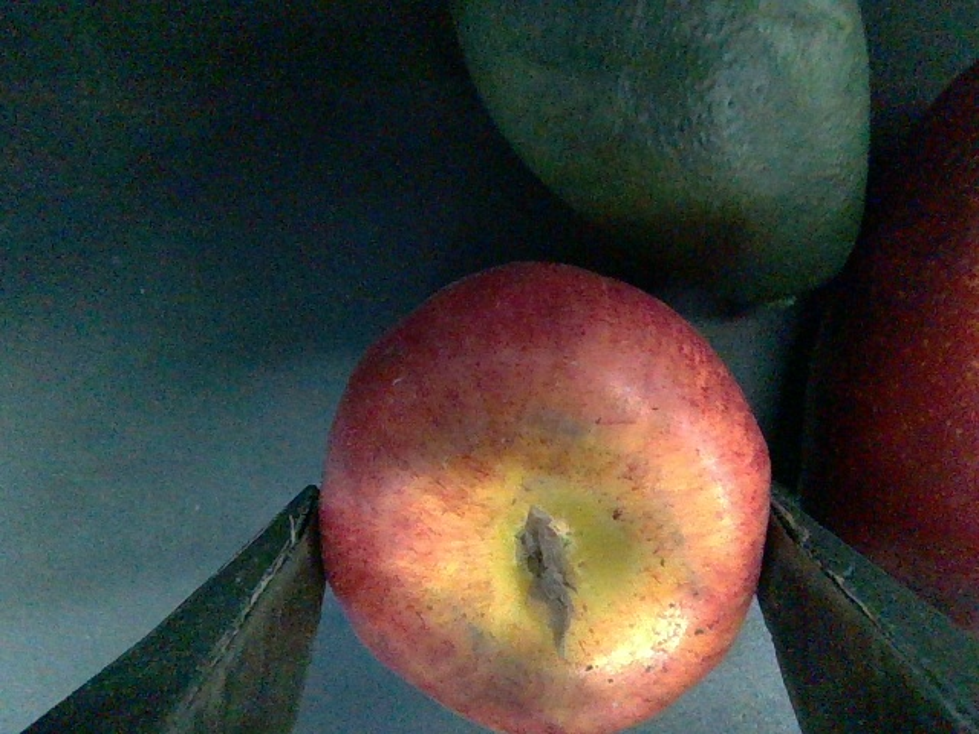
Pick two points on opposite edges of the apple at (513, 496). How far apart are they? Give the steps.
True size ≈ 5.9 cm
Endpoints: (326, 470), (764, 532)
Size in pixels = sqrt((764 - 326)^2 + (532 - 470)^2) = 442 px
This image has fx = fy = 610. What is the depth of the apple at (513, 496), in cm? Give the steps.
Depth = focal length * true size / size in pixels = 610 * 5.9 / 442 = 8.1 cm
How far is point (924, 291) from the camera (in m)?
0.087
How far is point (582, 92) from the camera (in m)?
0.085
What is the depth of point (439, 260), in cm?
13.2
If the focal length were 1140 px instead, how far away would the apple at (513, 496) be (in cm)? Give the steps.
Depth = focal length * true size / size in pixels = 1140 * 5.9 / 442 = 15.2 cm
